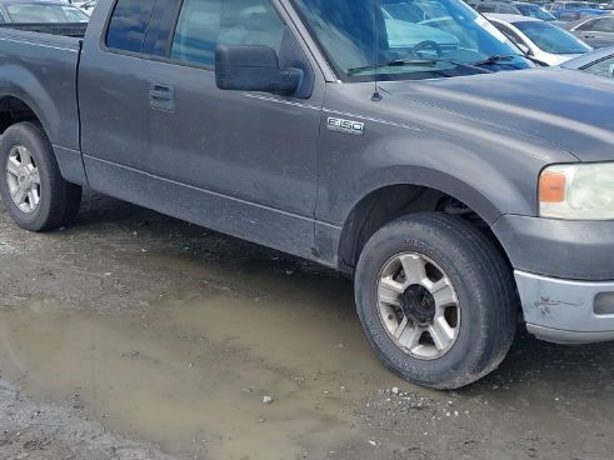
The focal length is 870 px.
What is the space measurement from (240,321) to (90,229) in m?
2.21

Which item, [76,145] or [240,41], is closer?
[240,41]

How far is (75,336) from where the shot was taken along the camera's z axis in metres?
4.84

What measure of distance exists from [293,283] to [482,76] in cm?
191

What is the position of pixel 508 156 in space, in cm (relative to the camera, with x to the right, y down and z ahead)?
(87, -31, 367)

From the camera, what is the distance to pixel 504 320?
380 cm

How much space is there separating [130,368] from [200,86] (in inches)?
62.3

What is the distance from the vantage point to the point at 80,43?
580cm

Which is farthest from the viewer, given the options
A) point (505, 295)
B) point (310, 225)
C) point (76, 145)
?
point (76, 145)

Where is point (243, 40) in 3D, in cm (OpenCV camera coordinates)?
(-35, -105, 481)

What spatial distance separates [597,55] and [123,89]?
4535 millimetres

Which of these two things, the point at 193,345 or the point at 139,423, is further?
the point at 193,345

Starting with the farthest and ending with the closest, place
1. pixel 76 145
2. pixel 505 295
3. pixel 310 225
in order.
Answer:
pixel 76 145, pixel 310 225, pixel 505 295

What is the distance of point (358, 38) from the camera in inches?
180

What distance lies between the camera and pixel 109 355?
4589 mm

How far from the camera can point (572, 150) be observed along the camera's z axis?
3.61 meters

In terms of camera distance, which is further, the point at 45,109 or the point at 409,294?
the point at 45,109

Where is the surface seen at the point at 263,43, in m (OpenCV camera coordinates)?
(-0.24, -1.02, 4.69)

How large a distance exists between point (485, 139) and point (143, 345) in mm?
2147

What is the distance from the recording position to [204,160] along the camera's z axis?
4952 mm

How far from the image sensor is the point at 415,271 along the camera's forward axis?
4.04 meters

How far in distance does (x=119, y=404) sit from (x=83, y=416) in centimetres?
17

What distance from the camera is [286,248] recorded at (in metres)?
4.68
